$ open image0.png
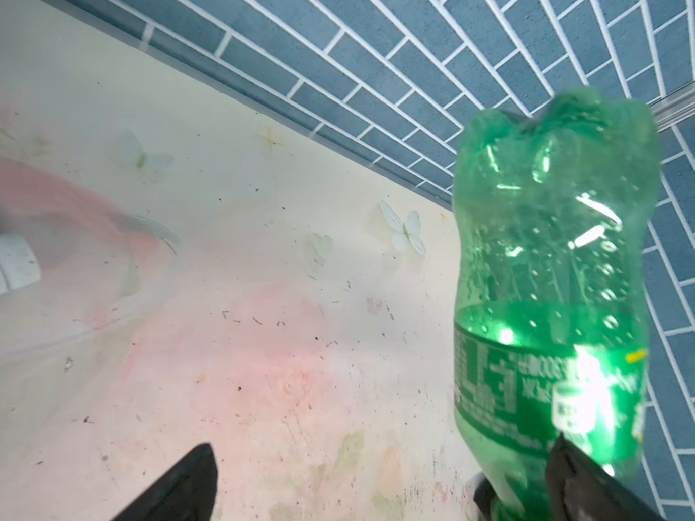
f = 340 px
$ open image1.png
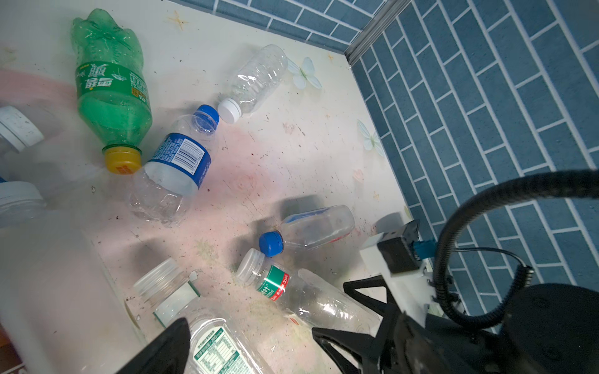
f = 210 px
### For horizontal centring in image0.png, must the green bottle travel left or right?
left

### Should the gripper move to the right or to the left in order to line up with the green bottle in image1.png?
left

